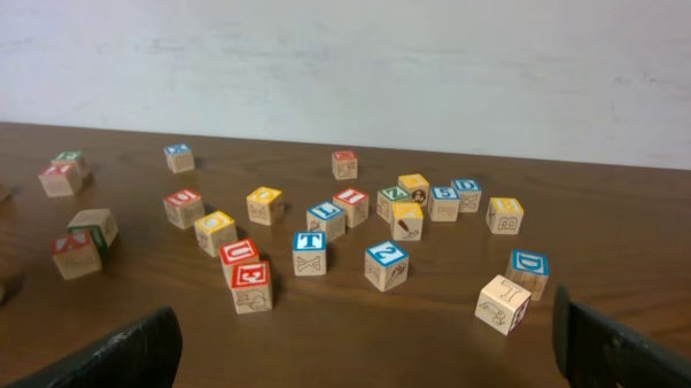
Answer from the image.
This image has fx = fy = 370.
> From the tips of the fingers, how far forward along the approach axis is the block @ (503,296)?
17.0 cm
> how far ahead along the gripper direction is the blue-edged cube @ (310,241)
23.1 cm
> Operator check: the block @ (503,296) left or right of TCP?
right
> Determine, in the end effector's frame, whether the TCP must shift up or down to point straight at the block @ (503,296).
down
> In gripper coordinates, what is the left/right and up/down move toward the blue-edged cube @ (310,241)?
5.1 cm to the left, then 10.4 cm down
